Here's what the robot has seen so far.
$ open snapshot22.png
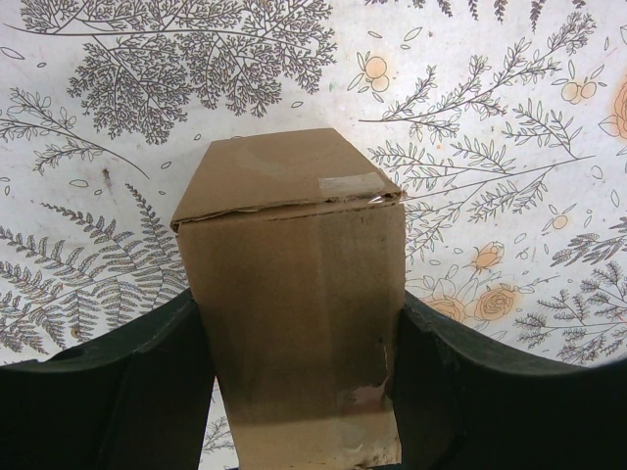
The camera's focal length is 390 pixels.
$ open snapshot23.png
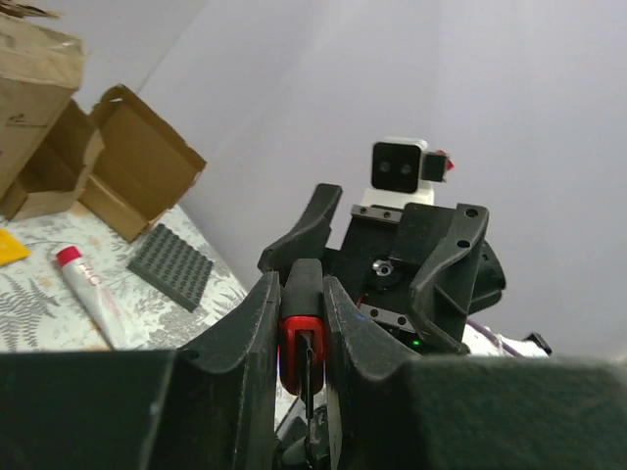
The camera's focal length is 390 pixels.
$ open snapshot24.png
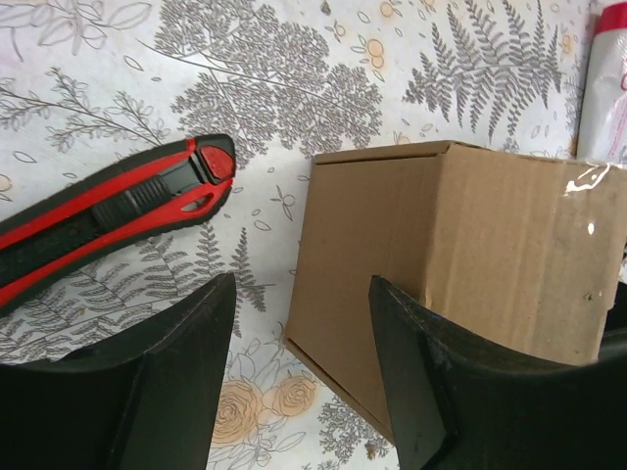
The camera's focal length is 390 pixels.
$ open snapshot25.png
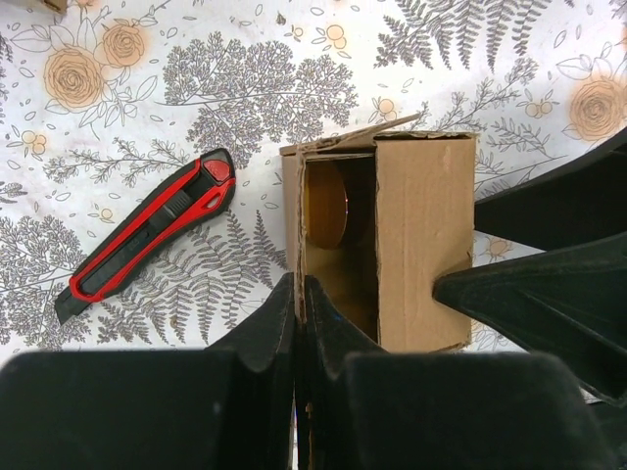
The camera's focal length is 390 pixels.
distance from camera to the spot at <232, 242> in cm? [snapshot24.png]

20.5 cm

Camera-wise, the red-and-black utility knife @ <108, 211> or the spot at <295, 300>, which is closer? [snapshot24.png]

the red-and-black utility knife @ <108, 211>

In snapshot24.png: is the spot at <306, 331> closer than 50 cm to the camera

yes

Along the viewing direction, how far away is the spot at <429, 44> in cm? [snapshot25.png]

26.0 cm

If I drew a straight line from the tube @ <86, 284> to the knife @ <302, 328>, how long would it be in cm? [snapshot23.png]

46.7 cm

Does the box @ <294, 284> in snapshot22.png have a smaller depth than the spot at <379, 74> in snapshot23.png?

yes

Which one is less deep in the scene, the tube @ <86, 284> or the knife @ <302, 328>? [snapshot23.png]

the knife

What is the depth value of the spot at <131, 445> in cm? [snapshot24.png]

6.6 cm

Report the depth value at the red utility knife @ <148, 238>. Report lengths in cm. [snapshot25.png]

26.1 cm

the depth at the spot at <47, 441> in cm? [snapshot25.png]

2.9 cm

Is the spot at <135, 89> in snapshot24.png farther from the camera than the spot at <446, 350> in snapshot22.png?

yes

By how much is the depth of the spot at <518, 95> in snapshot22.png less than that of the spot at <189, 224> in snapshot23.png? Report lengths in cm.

61.7 cm

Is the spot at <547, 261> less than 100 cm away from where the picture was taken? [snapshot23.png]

yes

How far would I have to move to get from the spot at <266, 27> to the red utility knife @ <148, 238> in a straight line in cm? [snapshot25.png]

16.3 cm

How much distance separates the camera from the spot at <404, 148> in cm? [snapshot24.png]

15.3 cm

